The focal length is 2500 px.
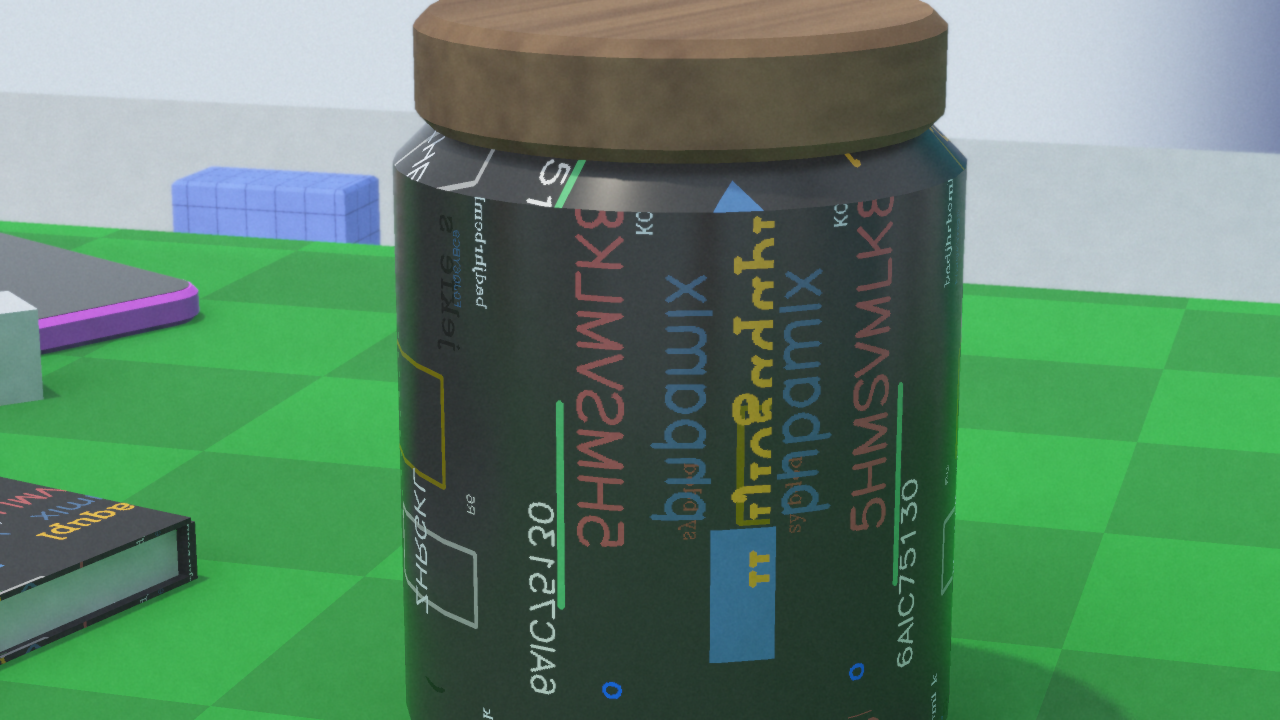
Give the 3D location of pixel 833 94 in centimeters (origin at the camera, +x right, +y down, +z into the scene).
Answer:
(2.3, -3.2, 30.3)

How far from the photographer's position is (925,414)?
322 millimetres

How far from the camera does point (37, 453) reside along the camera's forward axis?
48.8 cm

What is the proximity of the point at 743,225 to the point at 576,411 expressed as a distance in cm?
3.1

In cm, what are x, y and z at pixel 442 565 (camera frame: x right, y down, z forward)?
(-2.6, 2.7, 32.7)

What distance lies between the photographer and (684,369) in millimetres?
303

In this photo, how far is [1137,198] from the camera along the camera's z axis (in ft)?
14.383

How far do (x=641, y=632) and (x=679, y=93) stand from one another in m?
0.068

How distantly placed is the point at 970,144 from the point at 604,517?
4.673 meters

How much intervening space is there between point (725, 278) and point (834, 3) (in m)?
0.052

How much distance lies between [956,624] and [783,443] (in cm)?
10.1

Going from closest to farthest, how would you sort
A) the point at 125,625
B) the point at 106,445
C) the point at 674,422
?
the point at 674,422
the point at 125,625
the point at 106,445

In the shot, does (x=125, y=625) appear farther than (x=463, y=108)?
Yes

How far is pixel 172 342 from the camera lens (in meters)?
0.572

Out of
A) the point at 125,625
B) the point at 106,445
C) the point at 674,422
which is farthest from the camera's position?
the point at 106,445

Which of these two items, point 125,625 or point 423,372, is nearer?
point 423,372

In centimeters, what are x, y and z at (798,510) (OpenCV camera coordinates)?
(2.0, 1.9, 31.1)

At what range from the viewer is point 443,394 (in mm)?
320

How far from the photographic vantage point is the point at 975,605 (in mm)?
406

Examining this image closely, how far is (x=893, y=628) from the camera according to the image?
324 mm

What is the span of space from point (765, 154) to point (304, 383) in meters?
0.253

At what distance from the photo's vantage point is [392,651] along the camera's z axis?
0.387 meters

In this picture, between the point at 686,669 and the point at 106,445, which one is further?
the point at 106,445
